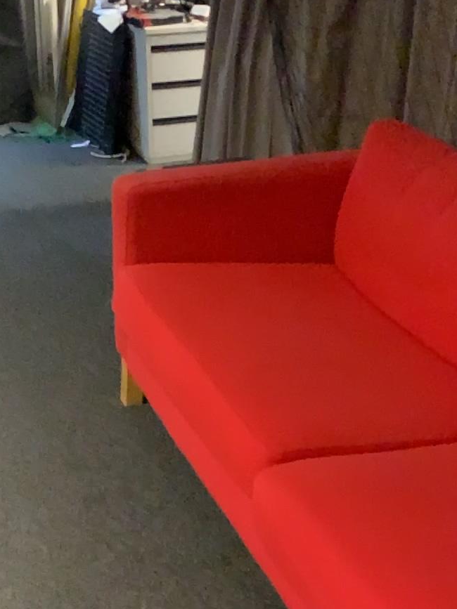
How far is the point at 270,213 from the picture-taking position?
2.89m

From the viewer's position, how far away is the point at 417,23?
331 centimetres

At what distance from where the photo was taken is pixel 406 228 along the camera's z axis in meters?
2.63

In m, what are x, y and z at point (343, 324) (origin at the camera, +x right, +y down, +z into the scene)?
(0.26, 0.04, 2.56)

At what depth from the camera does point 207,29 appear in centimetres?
419

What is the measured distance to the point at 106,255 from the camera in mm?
3823

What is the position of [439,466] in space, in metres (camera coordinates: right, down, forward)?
(0.38, 0.29, 2.00)

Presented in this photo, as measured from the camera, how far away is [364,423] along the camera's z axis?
2123 mm

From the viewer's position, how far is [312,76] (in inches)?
144

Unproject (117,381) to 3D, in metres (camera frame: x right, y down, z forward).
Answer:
(-0.31, 0.21, 3.09)

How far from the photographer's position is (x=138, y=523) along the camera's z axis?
8.21 feet

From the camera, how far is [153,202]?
108 inches
